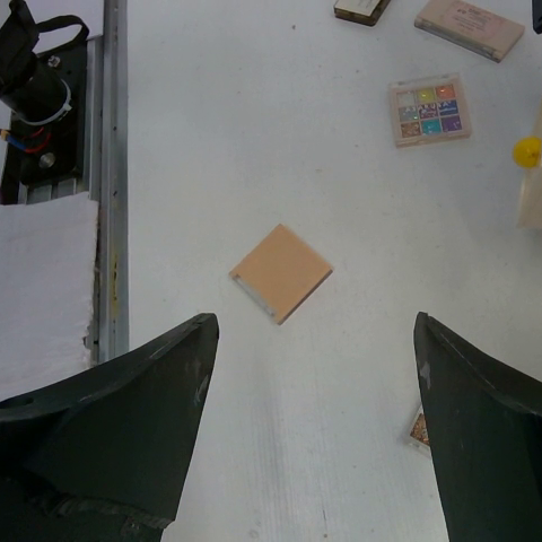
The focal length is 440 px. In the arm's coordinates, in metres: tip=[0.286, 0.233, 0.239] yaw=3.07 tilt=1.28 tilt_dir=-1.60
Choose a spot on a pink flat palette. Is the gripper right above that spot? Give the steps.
Pink flat palette: at (469, 27)
Spot straight below the gripper: (363, 403)
Offset right in the picture ≈ 0.119 m
Offset up in the picture ≈ 0.368 m
Picture right, in the arm's axes = (cos(yaw), sin(yaw)) = (cos(3.07), sin(3.07)) = (-0.997, 0.072)
Picture up, in the arm's axes = (-sin(yaw), cos(yaw)) = (-0.072, -0.997)
Move = offset right × picture right + offset up × picture up = 0.119 × (-0.997, 0.072) + 0.368 × (-0.072, -0.997) = (-0.145, -0.358) m
Goal = tip + move = (0.286, 0.233) + (-0.145, -0.358) = (0.141, -0.125) m
Length of the move = √((-0.145)² + (-0.358)²) = 0.386 m
Lined up (within 0.02 m)? 0.386 ≥ 0.02, so no
